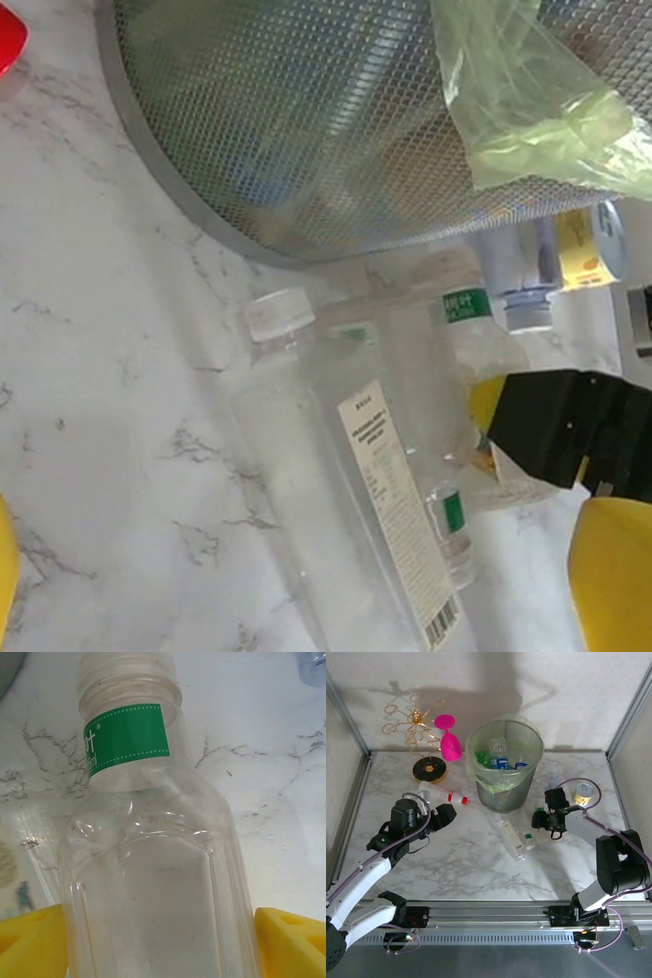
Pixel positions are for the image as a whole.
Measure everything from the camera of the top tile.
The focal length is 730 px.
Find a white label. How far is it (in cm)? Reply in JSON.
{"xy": [396, 485], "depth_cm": 33.4}
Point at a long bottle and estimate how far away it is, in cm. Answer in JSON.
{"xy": [372, 532], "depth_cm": 32.2}
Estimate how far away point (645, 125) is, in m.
0.213
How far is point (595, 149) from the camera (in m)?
0.219
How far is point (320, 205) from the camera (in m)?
0.317
